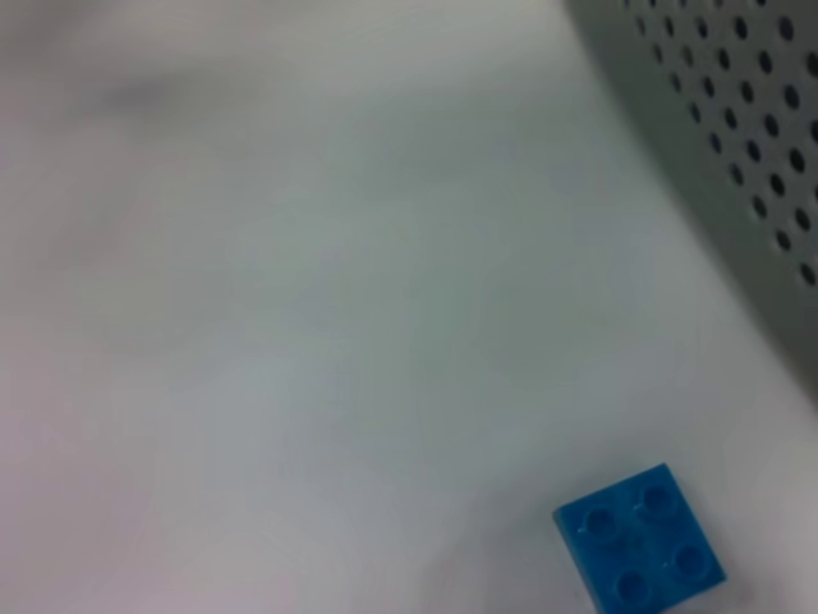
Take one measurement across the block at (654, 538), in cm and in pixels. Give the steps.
True size ≈ 3.2 cm
Edges: (581, 574), (695, 519)
Size in the image = √((695 − 581)² + (574 − 519)²) = 127 px
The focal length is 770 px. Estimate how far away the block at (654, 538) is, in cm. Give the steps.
Depth = focal length × true size ÷ size in the image = 770 × 3.2 ÷ 127 = 19.4 cm
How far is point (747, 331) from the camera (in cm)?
22.7
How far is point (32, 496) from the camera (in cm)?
21.1
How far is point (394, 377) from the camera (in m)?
0.223
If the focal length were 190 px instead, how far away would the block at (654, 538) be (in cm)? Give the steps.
Depth = focal length × true size ÷ size in the image = 190 × 3.2 ÷ 127 = 4.8 cm
